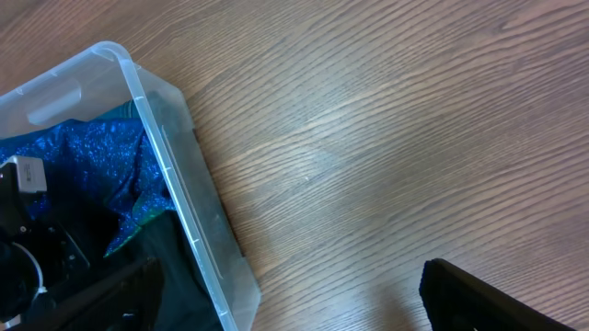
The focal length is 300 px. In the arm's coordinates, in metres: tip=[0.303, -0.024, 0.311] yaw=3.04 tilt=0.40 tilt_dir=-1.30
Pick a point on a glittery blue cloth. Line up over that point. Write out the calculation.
Glittery blue cloth: pixel (97, 155)
Spot straight below the gripper: (328, 175)
Gap right in the image ~ -0.259 m
Gap up in the image ~ 0.028 m
Image right, in the arm's axes = (cos(yaw), sin(yaw)) = (cos(3.04), sin(3.04)) = (-0.995, 0.101)
Image up, in the arm's axes = (-sin(yaw), cos(yaw)) = (-0.101, -0.995)
Move = gap right * image right + gap up * image up = -0.259 * (-0.995, 0.101) + 0.028 * (-0.101, -0.995) = (0.255, -0.054) m
New position = tip + move = (0.303, -0.024) + (0.255, -0.054) = (0.558, -0.078) m
Length of the move = sqrt(0.255**2 + (-0.054)**2) = 0.261 m
Already lined up (within 0.02 m)? 0.261 >= 0.02, so no
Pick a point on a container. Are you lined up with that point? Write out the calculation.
Container: pixel (97, 81)
Spot straight below the gripper: (328, 175)
Gap right in the image ~ -0.282 m
Gap up in the image ~ 0.119 m
Image right, in the arm's axes = (cos(yaw), sin(yaw)) = (cos(3.04), sin(3.04)) = (-0.995, 0.101)
Image up, in the arm's axes = (-sin(yaw), cos(yaw)) = (-0.101, -0.995)
Move = gap right * image right + gap up * image up = -0.282 * (-0.995, 0.101) + 0.119 * (-0.101, -0.995) = (0.269, -0.147) m
New position = tip + move = (0.303, -0.024) + (0.269, -0.147) = (0.572, -0.171) m
Length of the move = sqrt(0.269**2 + (-0.147)**2) = 0.307 m
Lined up (within 0.02 m)? 0.307 >= 0.02, so no
